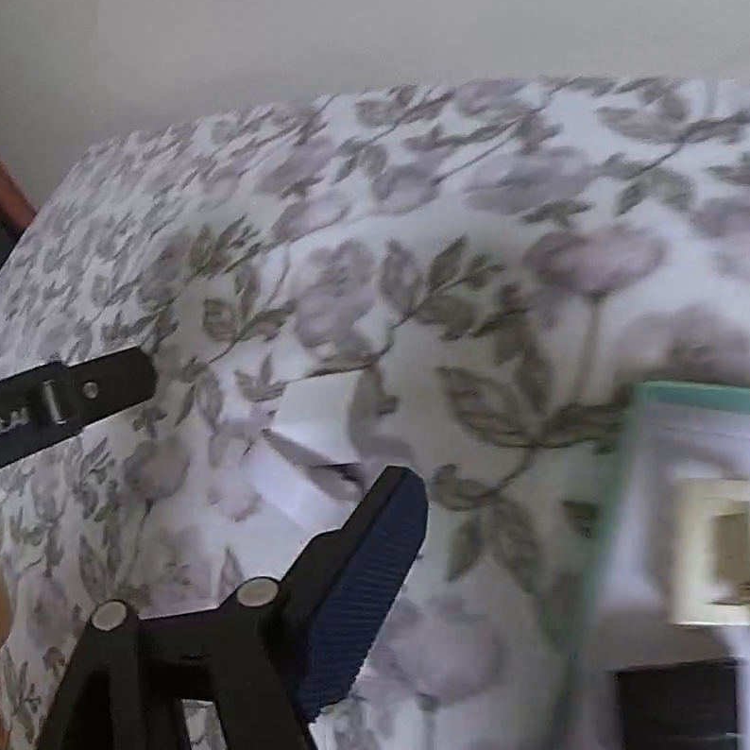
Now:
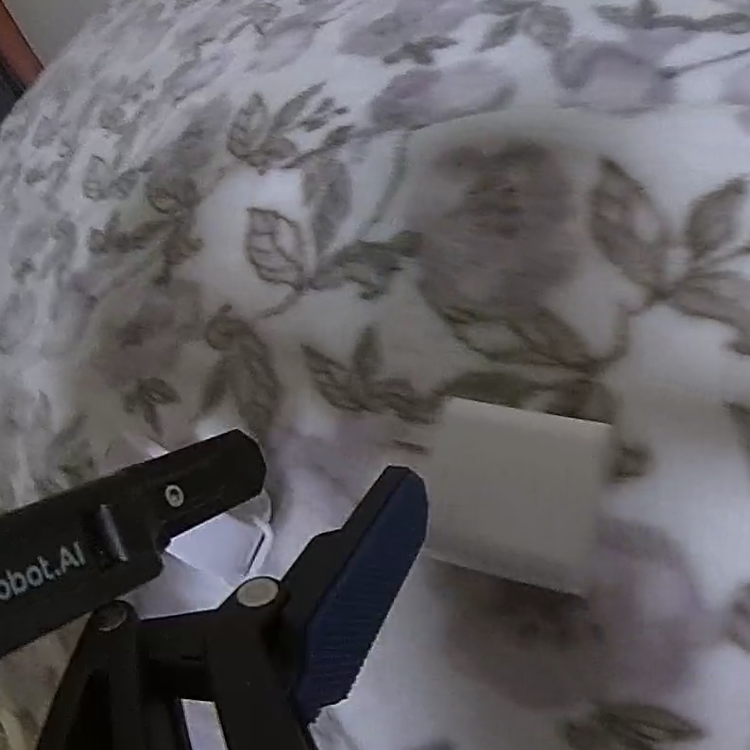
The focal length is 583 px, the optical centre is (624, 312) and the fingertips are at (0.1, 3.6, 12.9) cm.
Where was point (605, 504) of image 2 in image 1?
[374, 428]
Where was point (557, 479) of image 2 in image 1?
[337, 408]
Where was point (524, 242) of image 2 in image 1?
[347, 297]
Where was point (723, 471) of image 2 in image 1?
[434, 404]
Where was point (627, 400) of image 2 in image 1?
[389, 372]
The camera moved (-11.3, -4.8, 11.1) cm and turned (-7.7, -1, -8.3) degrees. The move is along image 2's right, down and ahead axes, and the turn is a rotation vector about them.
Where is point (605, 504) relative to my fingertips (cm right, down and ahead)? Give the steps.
Match in image 1: (374, 428)
Lens distortion: too large to triangulate
Depth by eye ~ 14.9 cm
Right of the camera ~ -0.5 cm
Down from the camera ~ 5.1 cm
Offset = (right, down, depth) - fingertips = (-0.5, 5.1, 14.9) - (0.1, 3.6, 12.9) = (-0.6, 1.5, 2.0) cm
If I closed now, would that point be between the fingertips? no
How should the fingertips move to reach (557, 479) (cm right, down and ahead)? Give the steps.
Match in image 1: (337, 408)
Lens distortion: too large to triangulate
Depth by eye ~ 12.5 cm
Right of the camera = (x - centre x) * depth / focal length = (557 - 624) * 12.5 / 583 = -1.4 cm
Down from the camera = (y - centre y) * depth / focal length = (479 - 312) * 12.5 / 583 = 3.6 cm
Offset = (right, down, depth) - fingertips = (-1.4, 3.6, 12.5) - (0.1, 3.6, 12.9) = (-1.5, 0.0, -0.4) cm
If I closed now, would that point be between the fingertips? yes
